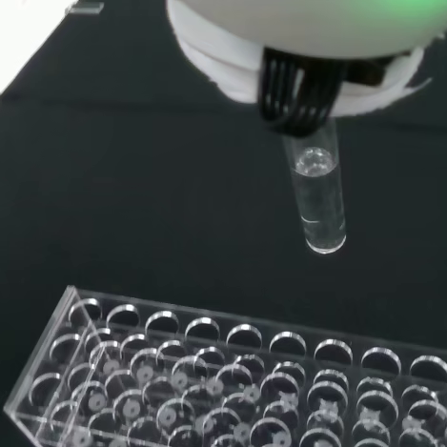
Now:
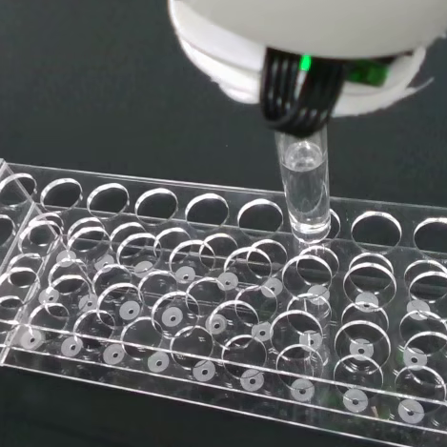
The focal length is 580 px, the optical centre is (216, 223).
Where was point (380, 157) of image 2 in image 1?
[377, 288]
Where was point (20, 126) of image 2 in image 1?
[68, 243]
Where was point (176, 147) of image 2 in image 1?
[204, 269]
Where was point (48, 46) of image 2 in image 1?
[91, 171]
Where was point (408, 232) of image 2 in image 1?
[405, 366]
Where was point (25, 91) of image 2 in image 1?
[72, 211]
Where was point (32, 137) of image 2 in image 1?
[79, 254]
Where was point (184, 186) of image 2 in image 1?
[223, 316]
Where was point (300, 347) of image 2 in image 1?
out of view
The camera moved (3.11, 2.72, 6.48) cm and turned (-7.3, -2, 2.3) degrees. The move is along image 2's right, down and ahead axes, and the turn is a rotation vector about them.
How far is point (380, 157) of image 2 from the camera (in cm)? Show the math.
Same point in image 1: (377, 288)
Lens distortion: small
Without the rotation = (377, 288) rotated by (7.3, 2, -2.3) degrees = (399, 207)
Shift in y = 207 - 157 = 50 px
Pixels from centre = 207 - 223 = -16 px
Depth = (focal length * move down - pixels from centre * move ahead) / shift = (580 * 2.72 - (-16) * 6.48) / 50 = (1577.6 - (-103.68)) / 50 = 1681.28 / 50 = 33.6 cm
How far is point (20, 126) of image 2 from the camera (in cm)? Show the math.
Same point in image 1: (68, 243)
Lens distortion: small
Without the rotation = (68, 243) rotated by (7.3, 2, -2.3) degrees = (88, 175)
Shift in x = 88 - 20 = 68 px
Pixels from centre = 88 - 216 = -128 px
Depth = (focal length * move right - pixels from centre * move ahead) / shift = (580 * 3.11 - (-128) * 6.48) / 68 = (1803.8 - (-829.44)) / 68 = 2633.24 / 68 = 38.7 cm
